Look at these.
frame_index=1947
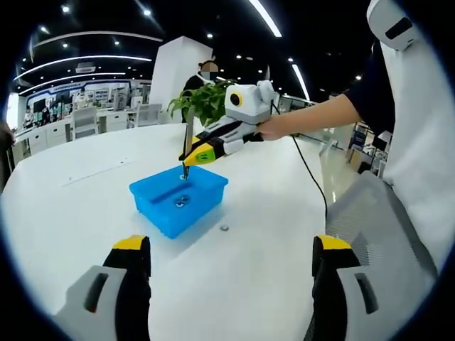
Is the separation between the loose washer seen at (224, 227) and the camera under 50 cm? yes
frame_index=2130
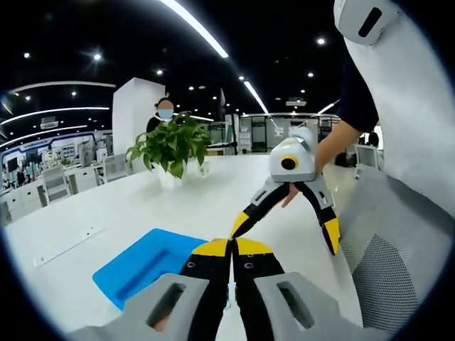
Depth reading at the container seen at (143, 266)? approximately 18.9 cm
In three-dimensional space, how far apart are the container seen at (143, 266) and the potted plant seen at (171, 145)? approximately 41.7 cm
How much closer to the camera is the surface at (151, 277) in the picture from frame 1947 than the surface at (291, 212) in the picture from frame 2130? 24.5 cm
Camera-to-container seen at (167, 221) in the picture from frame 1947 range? approximately 18.5 cm
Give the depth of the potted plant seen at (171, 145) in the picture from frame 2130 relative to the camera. approximately 51.1 cm
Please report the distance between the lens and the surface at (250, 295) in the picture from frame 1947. approximately 14.1 cm
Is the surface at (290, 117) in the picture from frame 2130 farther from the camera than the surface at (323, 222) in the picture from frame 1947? yes
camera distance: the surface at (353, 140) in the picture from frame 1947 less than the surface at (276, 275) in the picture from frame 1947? no
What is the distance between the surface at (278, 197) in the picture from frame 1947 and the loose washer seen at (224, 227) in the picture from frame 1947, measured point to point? approximately 19.1 cm
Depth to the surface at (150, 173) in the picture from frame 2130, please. approximately 105.4 cm
